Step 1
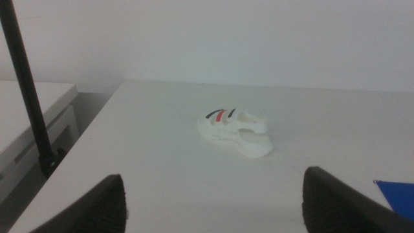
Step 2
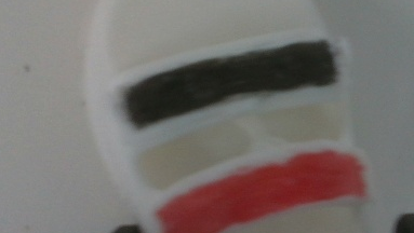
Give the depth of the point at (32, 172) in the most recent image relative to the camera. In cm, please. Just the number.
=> 11.7
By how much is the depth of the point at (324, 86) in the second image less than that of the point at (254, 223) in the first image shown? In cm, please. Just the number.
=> 22.1
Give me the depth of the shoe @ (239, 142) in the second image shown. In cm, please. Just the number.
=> 9.5
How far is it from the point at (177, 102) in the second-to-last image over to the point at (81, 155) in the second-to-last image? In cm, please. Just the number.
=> 22.0
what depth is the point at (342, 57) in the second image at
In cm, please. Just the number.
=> 12.4
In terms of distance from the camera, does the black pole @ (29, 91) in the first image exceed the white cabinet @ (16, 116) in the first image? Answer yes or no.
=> no
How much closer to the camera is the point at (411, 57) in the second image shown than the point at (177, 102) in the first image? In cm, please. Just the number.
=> 45.1
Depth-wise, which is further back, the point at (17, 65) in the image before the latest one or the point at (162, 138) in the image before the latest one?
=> point at (162, 138) in the image before the latest one
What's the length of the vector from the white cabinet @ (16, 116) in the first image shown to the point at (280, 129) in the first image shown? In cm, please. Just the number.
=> 44.1
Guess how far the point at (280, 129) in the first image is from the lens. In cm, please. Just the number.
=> 49.5
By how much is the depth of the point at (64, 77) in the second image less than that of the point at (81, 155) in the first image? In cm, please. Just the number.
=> 29.8
